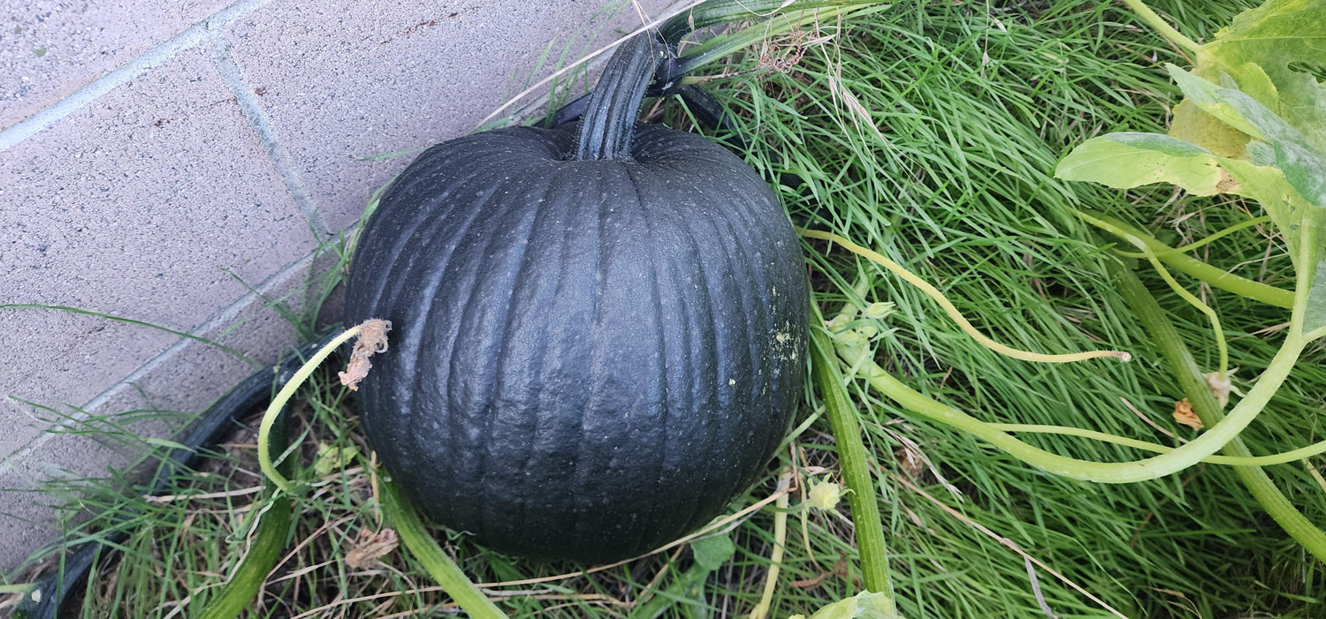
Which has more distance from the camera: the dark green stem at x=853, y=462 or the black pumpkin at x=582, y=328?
dark green stem
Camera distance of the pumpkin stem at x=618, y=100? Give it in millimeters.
624
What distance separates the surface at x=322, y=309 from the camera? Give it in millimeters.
742
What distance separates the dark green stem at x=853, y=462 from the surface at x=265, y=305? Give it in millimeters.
423
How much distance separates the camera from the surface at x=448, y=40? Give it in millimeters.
682
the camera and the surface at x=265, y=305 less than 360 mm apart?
No.
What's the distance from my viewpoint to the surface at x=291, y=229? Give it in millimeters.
678
